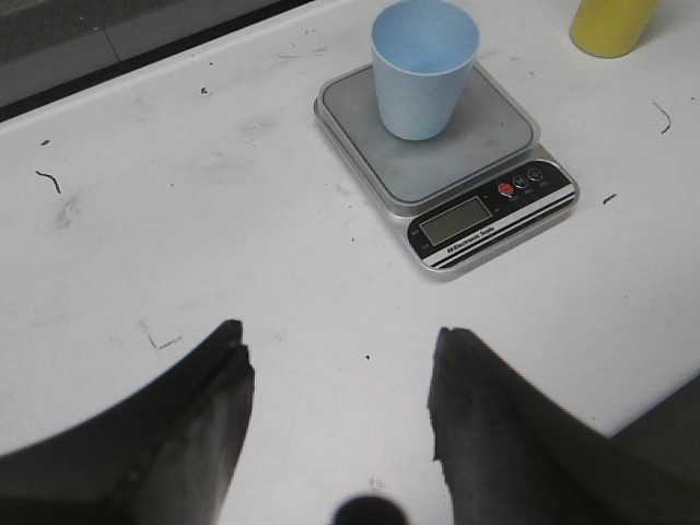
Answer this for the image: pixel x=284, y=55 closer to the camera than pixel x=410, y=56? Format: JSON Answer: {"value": false}
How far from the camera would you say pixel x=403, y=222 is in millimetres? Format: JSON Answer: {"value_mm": 411}
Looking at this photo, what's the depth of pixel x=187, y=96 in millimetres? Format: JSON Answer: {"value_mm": 510}
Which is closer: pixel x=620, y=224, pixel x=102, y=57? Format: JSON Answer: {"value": "pixel x=620, y=224"}
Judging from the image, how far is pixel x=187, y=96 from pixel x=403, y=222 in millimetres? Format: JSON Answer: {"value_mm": 250}
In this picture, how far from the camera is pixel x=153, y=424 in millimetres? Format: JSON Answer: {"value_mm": 76}
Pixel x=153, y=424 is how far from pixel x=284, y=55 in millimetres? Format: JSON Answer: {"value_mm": 506}
